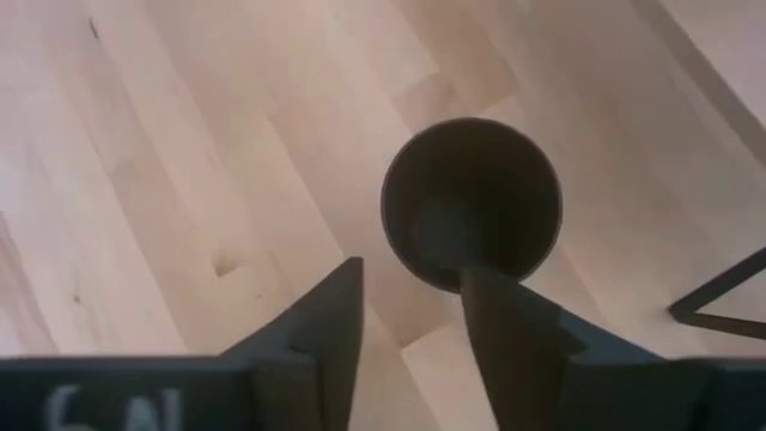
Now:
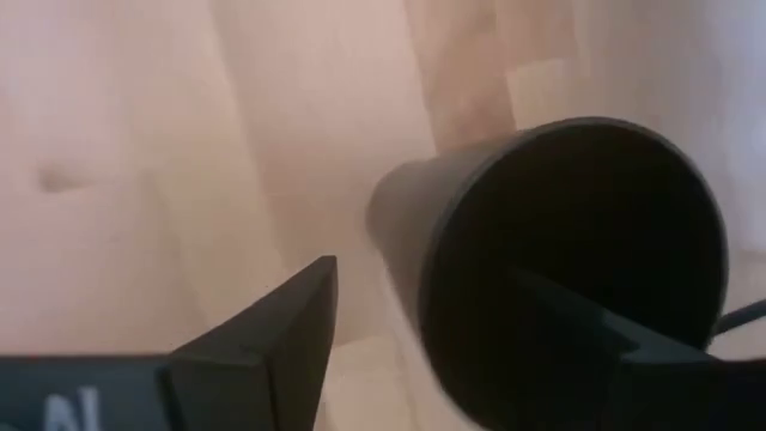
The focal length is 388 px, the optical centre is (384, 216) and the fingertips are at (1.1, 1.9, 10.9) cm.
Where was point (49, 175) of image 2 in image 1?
[219, 266]
